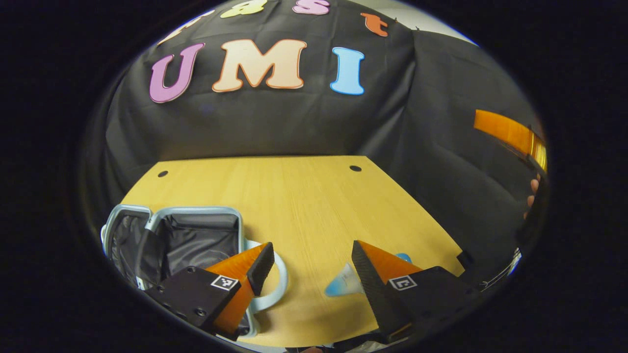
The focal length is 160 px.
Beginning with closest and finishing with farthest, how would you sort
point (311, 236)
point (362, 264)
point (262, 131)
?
point (362, 264), point (311, 236), point (262, 131)

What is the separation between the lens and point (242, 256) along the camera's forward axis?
0.10 metres

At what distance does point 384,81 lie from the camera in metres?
0.54

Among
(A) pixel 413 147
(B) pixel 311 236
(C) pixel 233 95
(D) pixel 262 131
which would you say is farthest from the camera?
(A) pixel 413 147

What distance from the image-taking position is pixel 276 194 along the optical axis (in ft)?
1.41

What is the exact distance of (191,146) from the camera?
500 mm

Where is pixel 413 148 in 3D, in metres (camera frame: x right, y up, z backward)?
(0.525, 0.190, -0.689)

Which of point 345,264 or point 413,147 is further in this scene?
point 413,147

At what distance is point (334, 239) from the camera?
307 mm

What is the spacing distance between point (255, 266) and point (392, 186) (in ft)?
1.80

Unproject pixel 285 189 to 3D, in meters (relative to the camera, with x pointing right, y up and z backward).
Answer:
(-0.082, -0.033, -0.452)

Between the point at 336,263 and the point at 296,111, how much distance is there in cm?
56.8

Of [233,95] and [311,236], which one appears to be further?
[233,95]

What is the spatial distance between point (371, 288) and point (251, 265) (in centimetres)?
8.5

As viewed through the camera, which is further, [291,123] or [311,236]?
[291,123]

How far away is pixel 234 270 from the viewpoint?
3.11 inches

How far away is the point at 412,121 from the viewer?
0.64 metres

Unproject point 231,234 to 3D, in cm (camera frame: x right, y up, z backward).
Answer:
(-16.8, -12.7, -27.4)

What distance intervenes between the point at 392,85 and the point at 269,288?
0.93 m

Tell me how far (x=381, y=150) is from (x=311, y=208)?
57.7 centimetres

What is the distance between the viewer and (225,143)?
21.44 inches

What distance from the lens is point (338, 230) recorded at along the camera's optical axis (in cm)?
33.3
